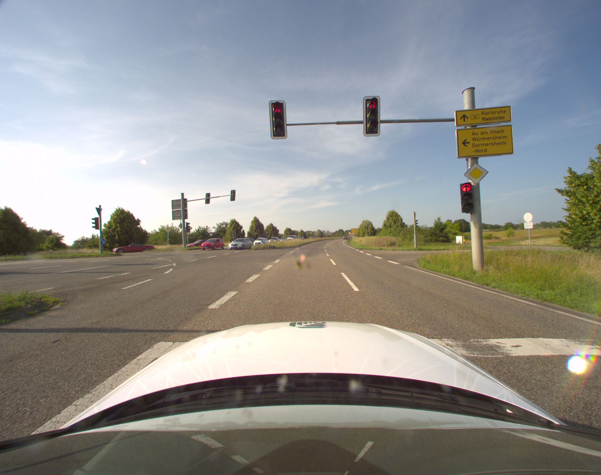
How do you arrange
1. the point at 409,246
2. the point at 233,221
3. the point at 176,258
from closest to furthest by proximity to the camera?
the point at 176,258 < the point at 409,246 < the point at 233,221

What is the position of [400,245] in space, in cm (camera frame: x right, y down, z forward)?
(1212, 119, 2839)

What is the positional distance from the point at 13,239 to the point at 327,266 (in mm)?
49246

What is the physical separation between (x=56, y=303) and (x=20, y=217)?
50265 mm

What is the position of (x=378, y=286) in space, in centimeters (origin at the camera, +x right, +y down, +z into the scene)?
(222, 150, 677)

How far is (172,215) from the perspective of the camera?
97.9 ft

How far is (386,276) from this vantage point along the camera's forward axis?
8.59m

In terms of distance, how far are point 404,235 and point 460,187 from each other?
2330 centimetres

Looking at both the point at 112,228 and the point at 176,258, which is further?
the point at 112,228

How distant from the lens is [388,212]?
45698 mm

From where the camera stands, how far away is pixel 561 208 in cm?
1243

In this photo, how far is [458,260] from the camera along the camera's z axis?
10.5 meters

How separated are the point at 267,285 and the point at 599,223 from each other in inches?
620

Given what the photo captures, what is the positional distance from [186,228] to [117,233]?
1732cm

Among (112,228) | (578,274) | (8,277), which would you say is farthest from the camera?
(112,228)

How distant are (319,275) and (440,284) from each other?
161 inches

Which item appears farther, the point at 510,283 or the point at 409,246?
the point at 409,246

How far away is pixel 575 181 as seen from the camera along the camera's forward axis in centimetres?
1150

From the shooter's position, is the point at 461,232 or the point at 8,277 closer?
the point at 8,277

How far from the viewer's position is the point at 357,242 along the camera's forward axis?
1570 inches

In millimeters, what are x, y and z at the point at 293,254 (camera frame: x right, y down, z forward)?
(-1042, 1605, 20519)

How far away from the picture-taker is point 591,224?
10785 millimetres

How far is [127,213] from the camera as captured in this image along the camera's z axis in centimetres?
4043
